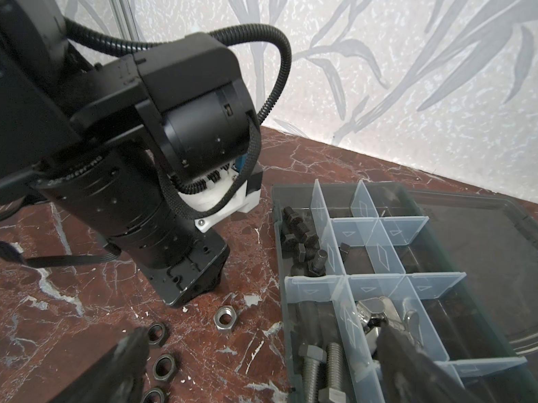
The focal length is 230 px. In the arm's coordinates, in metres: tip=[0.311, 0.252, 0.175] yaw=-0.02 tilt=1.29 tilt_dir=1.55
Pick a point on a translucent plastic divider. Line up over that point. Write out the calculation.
Translucent plastic divider: pixel (402, 226)
Spot straight below the gripper: below the image
Gap right in the image ~ 0.186 m
Gap up in the image ~ 0.165 m
Image right, in the arm's axes = (cos(yaw), sin(yaw)) = (cos(-0.02), sin(-0.02)) = (1.000, -0.020)
Image up, in the arm's axes = (-sin(yaw), cos(yaw)) = (0.020, 1.000)
Move = gap right * image right + gap up * image up = 0.186 * (1.000, -0.020) + 0.165 * (0.020, 1.000) = (0.189, 0.161) m
Goal = tip + move = (0.311, 0.252) + (0.189, 0.161) = (0.500, 0.413) m
Length of the move = sqrt(0.189**2 + 0.161**2) = 0.248 m
Lined up already (within 0.02 m)? 0.248 >= 0.02, so no
